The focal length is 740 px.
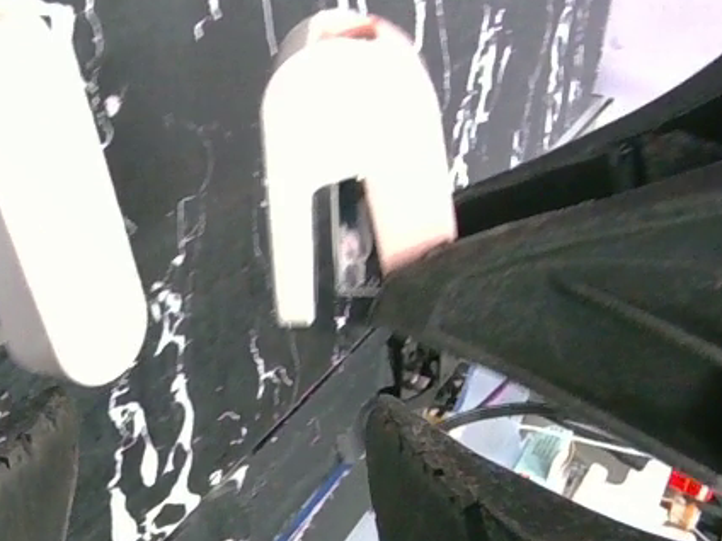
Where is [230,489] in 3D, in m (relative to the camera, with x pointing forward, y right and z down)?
(0.269, -0.049, 0.082)

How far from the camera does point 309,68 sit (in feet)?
0.44

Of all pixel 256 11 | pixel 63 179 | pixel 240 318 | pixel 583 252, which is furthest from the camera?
pixel 240 318

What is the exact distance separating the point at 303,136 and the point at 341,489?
26.5 centimetres

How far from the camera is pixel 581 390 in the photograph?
0.16 metres

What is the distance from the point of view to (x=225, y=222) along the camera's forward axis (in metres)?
0.22

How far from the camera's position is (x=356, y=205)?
15.3 centimetres

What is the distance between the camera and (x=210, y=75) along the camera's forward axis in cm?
19.8

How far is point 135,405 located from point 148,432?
14 millimetres

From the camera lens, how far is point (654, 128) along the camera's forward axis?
0.17m

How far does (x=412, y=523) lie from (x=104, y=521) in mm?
127

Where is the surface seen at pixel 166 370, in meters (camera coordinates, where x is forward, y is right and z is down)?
(0.212, -0.058, 0.029)

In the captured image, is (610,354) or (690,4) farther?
(690,4)

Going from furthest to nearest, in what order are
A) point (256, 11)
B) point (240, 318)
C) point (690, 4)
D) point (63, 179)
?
point (690, 4) > point (240, 318) > point (256, 11) > point (63, 179)

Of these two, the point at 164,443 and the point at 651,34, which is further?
the point at 651,34

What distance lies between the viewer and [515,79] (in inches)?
17.27

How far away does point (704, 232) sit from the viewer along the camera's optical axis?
0.479ft

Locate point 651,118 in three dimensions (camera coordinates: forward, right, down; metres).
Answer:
(0.178, 0.063, -0.033)

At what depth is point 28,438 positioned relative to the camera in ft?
0.35

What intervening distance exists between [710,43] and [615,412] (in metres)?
0.53

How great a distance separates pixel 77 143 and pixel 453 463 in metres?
0.08

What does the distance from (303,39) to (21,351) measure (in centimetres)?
7.7

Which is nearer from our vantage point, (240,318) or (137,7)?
(137,7)
